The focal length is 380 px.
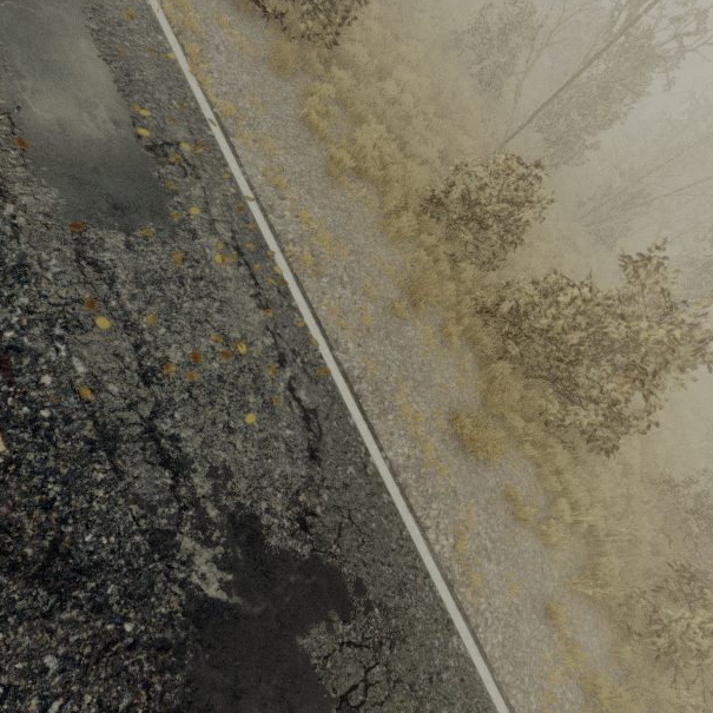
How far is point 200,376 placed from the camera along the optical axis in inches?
169

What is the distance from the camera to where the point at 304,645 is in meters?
3.80

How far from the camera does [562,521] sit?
690 centimetres

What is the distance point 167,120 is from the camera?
5.52 metres

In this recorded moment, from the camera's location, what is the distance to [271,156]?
6.76 metres

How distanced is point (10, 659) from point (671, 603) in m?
11.4

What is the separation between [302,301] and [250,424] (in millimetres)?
2102

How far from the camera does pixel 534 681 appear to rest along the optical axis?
5477mm

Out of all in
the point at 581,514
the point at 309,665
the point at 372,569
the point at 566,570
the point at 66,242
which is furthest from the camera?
the point at 581,514

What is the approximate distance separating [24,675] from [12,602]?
51cm

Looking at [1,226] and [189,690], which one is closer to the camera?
[189,690]

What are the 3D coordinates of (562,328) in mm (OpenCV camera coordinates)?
(3898, -530, 7171)

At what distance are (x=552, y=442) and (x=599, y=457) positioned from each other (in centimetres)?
226

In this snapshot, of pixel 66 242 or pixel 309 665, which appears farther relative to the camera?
pixel 66 242

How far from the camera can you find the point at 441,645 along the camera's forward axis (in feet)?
15.4

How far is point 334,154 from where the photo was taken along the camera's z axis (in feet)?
23.2

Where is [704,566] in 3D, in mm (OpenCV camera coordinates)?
(6768, 4092, 7300)

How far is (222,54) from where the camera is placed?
709 cm

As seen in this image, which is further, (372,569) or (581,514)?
(581,514)

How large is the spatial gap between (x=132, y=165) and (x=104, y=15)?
9.10 feet

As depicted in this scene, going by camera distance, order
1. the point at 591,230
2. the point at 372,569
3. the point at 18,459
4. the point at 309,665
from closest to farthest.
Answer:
the point at 18,459, the point at 309,665, the point at 372,569, the point at 591,230

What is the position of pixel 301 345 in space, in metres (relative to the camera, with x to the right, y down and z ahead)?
(-0.78, -0.15, 5.30)

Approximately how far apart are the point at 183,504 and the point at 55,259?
286 centimetres
